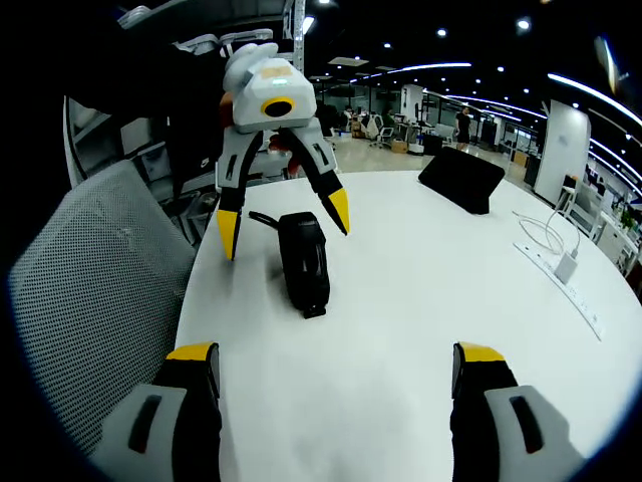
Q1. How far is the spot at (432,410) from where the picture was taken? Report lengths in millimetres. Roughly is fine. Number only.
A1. 127

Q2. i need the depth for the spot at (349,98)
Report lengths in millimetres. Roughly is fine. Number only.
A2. 5068

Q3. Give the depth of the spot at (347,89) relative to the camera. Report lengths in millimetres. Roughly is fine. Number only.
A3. 4939

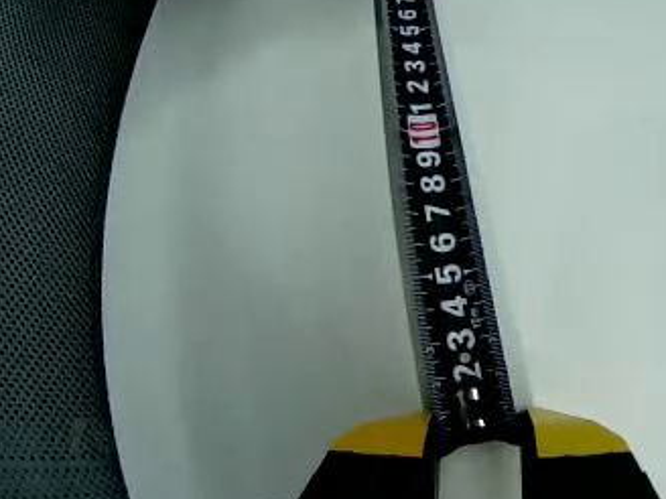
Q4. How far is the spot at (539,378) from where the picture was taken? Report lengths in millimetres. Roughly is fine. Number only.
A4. 122

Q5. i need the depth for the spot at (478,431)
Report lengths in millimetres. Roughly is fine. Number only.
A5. 110

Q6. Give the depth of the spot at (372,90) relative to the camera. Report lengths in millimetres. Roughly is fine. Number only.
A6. 166

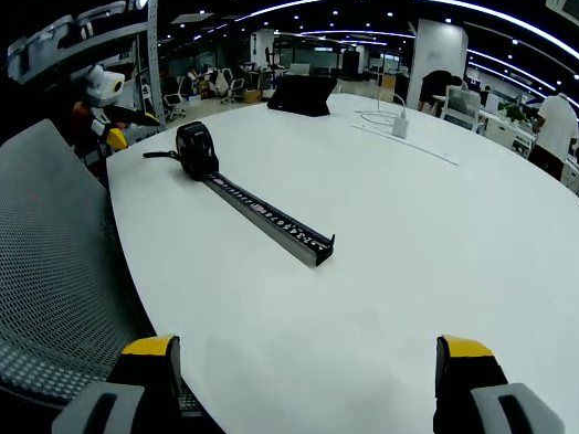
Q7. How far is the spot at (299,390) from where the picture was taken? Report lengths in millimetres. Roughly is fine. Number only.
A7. 127

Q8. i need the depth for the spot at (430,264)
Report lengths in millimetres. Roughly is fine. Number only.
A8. 212

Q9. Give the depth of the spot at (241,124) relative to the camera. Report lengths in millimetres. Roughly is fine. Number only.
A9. 614

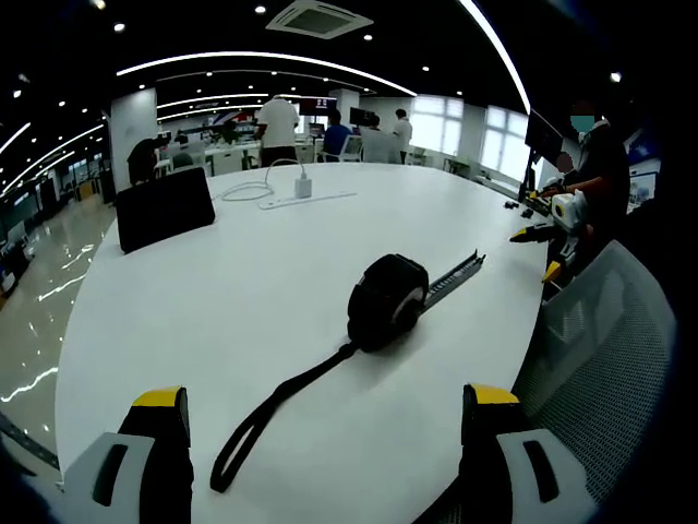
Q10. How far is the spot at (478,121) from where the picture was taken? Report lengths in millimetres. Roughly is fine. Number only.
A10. 3835

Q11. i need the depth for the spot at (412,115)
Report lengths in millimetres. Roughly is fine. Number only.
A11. 5001

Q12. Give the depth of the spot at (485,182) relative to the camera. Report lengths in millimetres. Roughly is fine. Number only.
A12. 3013

